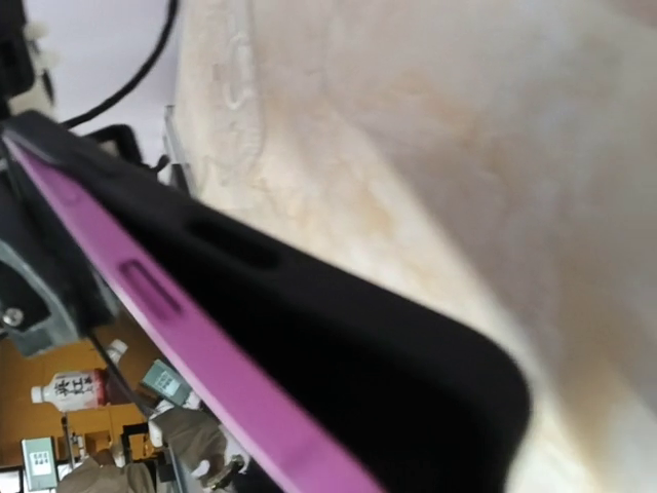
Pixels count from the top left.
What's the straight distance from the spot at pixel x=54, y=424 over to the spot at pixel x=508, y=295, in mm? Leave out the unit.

5269

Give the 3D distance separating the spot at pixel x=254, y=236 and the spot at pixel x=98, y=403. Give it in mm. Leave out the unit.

981

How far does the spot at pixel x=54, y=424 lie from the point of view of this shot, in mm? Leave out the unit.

4436

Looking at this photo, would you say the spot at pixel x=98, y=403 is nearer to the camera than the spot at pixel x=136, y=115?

nope

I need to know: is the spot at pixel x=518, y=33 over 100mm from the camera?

yep

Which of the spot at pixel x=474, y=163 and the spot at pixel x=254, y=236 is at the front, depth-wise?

spot at pixel x=254, y=236

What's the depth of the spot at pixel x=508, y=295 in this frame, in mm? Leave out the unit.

138

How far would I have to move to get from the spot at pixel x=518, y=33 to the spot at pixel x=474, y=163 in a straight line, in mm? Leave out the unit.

39

